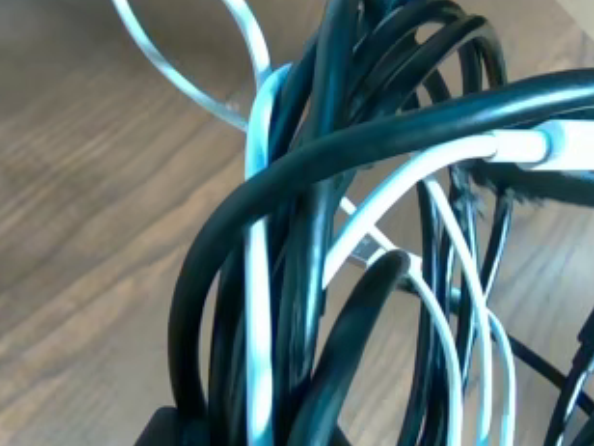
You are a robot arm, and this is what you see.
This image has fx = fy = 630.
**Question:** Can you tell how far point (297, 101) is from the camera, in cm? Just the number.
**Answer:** 9.9

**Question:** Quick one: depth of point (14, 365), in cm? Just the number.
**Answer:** 30.6

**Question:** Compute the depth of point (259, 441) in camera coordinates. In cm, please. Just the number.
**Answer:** 8.1

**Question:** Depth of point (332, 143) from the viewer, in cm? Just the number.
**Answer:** 8.0

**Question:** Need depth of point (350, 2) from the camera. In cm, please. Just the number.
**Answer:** 10.7

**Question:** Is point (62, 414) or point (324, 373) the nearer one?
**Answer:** point (324, 373)

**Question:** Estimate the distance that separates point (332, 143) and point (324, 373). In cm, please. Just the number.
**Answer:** 3.1

